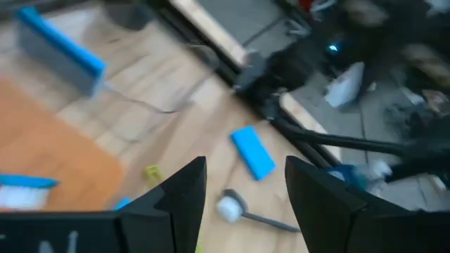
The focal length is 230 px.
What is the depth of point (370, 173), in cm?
44.3
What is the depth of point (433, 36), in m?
0.172
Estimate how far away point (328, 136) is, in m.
0.547
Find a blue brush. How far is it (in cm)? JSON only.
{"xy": [44, 43], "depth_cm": 27.1}
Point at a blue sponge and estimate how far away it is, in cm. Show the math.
Position in the image: (252, 150)
Edge pixels: (239, 130), (266, 174)
Size in the image = √((266 − 239)² + (174 − 130)²) = 52 px
True size ≈ 10.3 cm
Distance from the camera = focal length × true size / size in the image = 230 × 10.3 / 52 = 45.6 cm
